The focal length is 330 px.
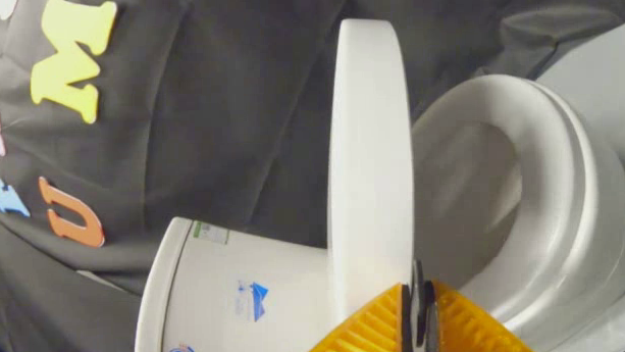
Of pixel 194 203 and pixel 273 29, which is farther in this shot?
pixel 194 203

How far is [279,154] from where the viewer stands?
3.484 feet

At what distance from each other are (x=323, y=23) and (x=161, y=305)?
846 millimetres

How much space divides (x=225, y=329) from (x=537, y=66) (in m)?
1.045

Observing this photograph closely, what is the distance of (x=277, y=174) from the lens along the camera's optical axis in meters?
1.105

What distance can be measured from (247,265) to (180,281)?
13.6 cm

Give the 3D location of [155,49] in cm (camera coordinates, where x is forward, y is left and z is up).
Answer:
(79.9, 48.7, 38.5)

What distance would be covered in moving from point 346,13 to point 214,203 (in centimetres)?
82.3

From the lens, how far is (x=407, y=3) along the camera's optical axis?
2.548 feet

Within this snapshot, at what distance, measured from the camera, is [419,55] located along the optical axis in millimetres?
884

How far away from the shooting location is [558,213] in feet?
0.597

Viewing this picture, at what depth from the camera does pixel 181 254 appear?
540 millimetres

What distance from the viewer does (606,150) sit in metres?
0.195

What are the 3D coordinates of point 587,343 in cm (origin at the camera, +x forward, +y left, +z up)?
(31.7, -39.9, -33.2)

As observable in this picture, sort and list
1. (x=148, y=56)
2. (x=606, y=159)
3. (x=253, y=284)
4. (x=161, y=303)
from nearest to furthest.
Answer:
(x=606, y=159) → (x=161, y=303) → (x=253, y=284) → (x=148, y=56)

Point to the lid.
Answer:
(369, 160)

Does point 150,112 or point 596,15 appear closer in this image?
point 596,15

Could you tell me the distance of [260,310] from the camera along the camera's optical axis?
0.495m

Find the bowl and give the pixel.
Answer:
(611, 274)
